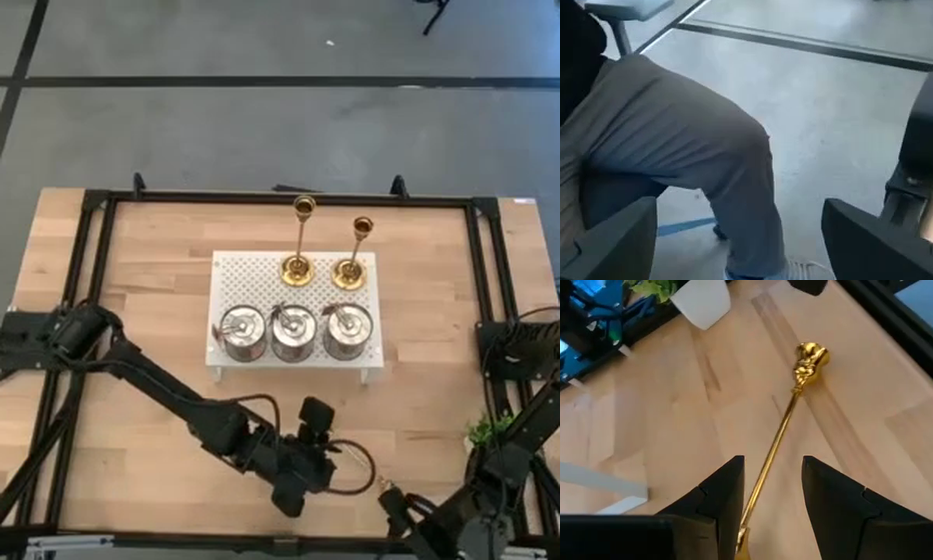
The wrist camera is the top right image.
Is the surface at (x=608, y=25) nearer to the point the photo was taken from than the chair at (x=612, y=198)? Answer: no
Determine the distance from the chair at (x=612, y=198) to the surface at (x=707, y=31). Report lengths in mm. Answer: 1653
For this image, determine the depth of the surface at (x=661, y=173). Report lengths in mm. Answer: 683
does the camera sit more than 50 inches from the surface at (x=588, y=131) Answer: no
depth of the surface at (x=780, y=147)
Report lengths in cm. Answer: 140.2
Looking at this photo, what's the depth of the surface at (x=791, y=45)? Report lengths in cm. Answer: 189.7
